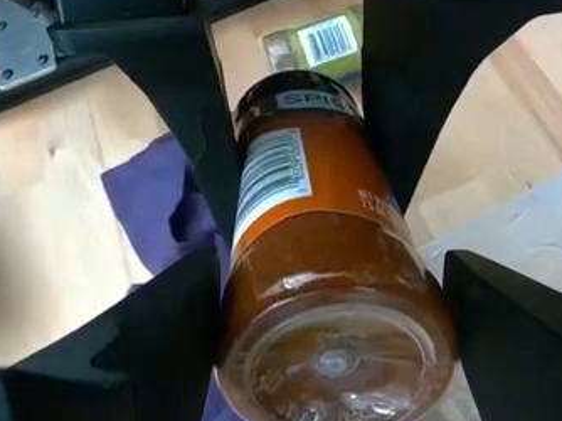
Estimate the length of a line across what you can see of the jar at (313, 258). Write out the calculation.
True size: about 3.5 cm
Opposite edges: (232, 253), (422, 267)
Apparent size = sqrt((422 - 232)^2 + (267 - 253)^2) = 191 px
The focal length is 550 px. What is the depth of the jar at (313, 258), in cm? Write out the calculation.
Distance from the camera = focal length * true size / apparent size = 550 * 3.5 / 191 = 10.1 cm
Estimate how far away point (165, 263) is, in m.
0.319
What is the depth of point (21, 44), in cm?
42.9
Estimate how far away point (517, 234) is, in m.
0.312
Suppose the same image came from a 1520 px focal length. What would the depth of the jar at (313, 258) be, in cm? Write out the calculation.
Distance from the camera = focal length * true size / apparent size = 1520 * 3.5 / 191 = 27.9 cm
